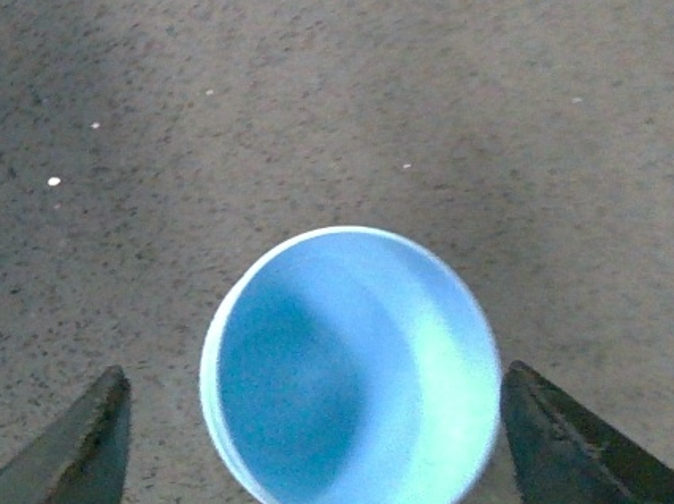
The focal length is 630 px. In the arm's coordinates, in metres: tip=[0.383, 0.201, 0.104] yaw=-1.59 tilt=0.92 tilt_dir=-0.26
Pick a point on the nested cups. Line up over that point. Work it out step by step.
Nested cups: at (349, 379)
Where the gripper would land: (209, 418)
Error right in the image ≈ 0.064 m
Error up in the image ≈ 0.020 m
Image right, in the arm's axes = (cos(yaw), sin(yaw)) = (cos(-1.59), sin(-1.59)) = (-0.019, -1.000)
Image up, in the arm's axes = (-sin(yaw), cos(yaw)) = (1.000, -0.019)
Move = error right * image right + error up * image up = 0.064 * (-0.019, -1.000) + 0.020 * (1.000, -0.019) = (0.019, -0.064) m
New position = tip + move = (0.383, 0.201) + (0.019, -0.064) = (0.402, 0.137) m
Length of the move = sqrt(0.019^2 + (-0.064)^2) = 0.067 m
Lined up already (within 0.02 m)? 0.067 >= 0.02, so no
